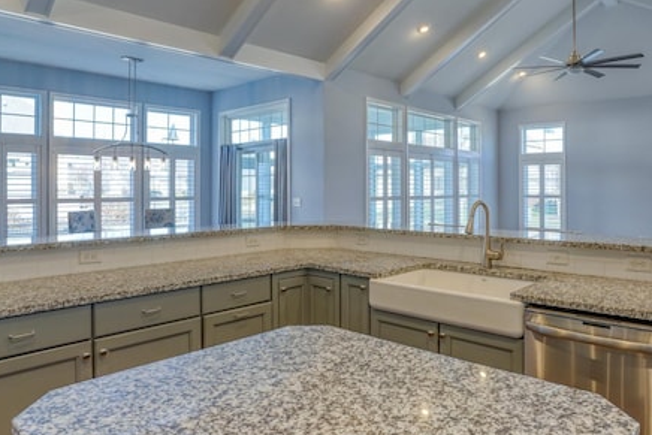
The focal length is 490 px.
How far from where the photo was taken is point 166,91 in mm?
7669

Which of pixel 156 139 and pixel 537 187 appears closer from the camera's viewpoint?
pixel 156 139

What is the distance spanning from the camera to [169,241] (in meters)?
3.21

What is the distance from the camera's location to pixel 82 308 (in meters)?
2.25

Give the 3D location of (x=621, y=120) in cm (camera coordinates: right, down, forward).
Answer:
(525, -173, 816)

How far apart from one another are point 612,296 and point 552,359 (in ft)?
1.25

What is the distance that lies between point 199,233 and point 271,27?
2.80 metres

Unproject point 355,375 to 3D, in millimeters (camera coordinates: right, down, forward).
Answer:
(72, 372, 1159)

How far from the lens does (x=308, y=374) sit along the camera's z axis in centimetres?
117

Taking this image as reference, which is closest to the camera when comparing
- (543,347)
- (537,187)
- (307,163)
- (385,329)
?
(543,347)

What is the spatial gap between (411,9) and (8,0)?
12.7 ft

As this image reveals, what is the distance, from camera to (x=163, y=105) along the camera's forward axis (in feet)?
25.1

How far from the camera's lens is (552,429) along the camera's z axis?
88 cm

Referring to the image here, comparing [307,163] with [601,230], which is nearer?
[307,163]

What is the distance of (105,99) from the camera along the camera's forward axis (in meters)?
7.13

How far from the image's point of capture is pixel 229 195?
7.63 meters

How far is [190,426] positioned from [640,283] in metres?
2.22

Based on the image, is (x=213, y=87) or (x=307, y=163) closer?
(x=307, y=163)

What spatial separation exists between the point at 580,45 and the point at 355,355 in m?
8.30

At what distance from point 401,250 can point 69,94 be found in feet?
18.3

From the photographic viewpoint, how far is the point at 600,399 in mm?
1004

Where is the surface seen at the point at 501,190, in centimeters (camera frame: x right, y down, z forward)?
(362, -56, 970)

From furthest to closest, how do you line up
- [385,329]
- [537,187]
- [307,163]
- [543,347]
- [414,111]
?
[537,187] > [414,111] > [307,163] > [385,329] > [543,347]
